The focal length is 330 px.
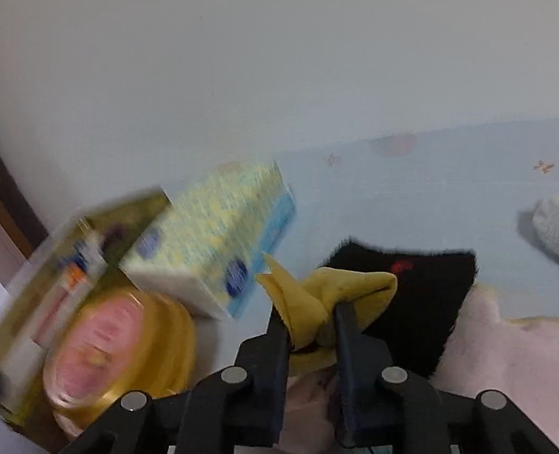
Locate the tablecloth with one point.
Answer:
[466, 179]

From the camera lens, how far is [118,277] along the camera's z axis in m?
0.254

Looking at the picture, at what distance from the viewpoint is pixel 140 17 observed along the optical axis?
0.359 metres

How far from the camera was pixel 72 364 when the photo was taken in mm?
166

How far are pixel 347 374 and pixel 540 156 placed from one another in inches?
11.25

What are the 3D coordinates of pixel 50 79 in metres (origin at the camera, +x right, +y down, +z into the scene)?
(-0.464, -0.288, 0.489)

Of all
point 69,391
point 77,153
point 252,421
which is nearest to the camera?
point 252,421

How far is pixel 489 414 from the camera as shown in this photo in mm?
52

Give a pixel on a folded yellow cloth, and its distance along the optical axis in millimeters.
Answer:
(327, 295), 113 millimeters

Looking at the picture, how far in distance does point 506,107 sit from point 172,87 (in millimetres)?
434

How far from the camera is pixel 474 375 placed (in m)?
0.113

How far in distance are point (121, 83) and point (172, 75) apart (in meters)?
0.112

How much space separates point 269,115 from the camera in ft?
1.332

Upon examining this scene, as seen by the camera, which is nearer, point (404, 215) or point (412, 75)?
point (404, 215)

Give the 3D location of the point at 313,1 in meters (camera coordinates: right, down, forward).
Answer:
(0.030, -0.240, 0.288)

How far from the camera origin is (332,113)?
374 millimetres

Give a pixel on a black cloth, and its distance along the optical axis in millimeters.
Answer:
(418, 286), 154 millimeters

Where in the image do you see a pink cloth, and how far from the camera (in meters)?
[519,355], 0.107 meters

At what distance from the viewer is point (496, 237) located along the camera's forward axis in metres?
0.186

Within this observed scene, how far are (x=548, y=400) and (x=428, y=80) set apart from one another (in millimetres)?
321

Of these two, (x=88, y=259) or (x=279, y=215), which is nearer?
(x=279, y=215)
